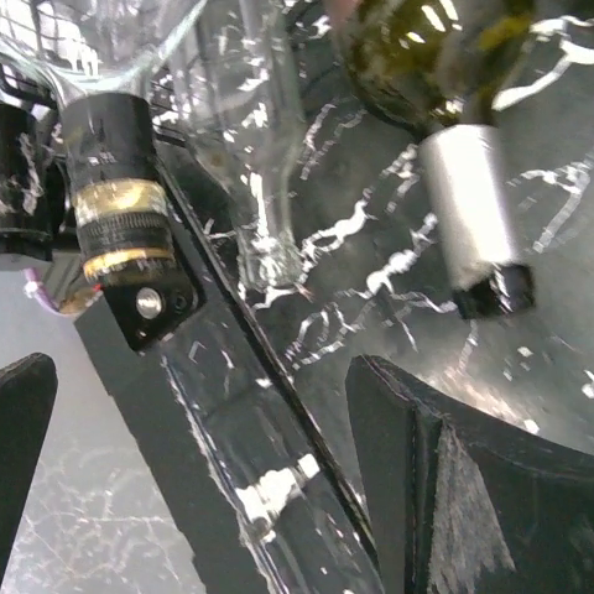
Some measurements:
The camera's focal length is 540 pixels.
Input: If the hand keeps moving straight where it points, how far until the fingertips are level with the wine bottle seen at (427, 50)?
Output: 4.4 inches
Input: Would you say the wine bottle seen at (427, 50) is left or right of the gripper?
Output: right
